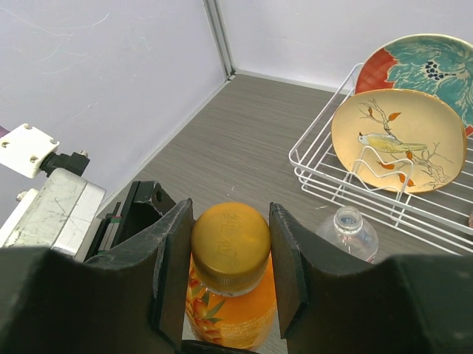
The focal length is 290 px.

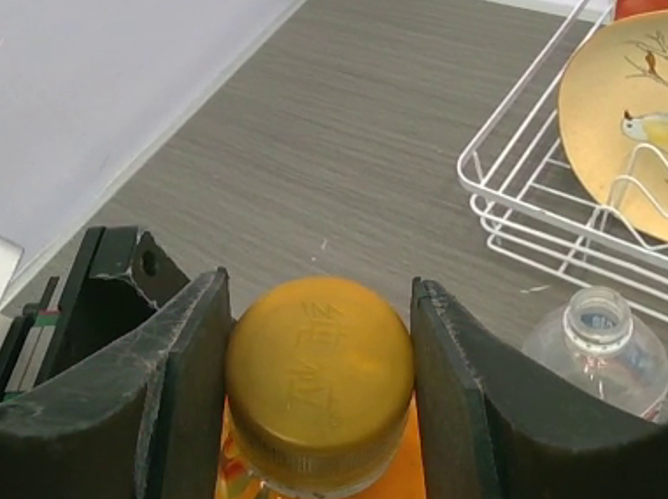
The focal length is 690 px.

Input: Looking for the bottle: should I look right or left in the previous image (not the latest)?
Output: right
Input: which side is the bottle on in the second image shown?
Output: right
